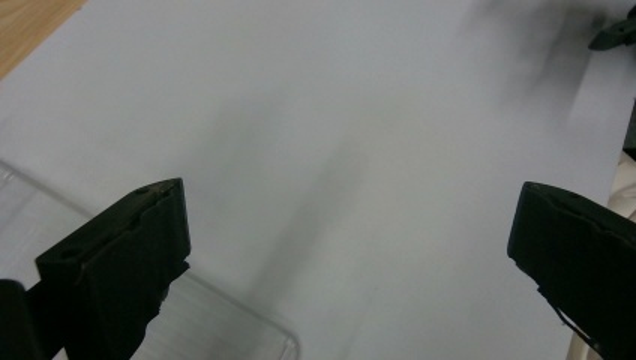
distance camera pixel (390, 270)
About 0.249 m

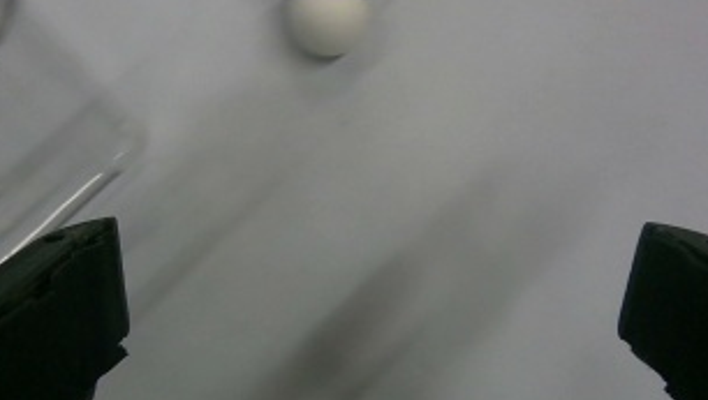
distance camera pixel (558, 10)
About 0.186 m

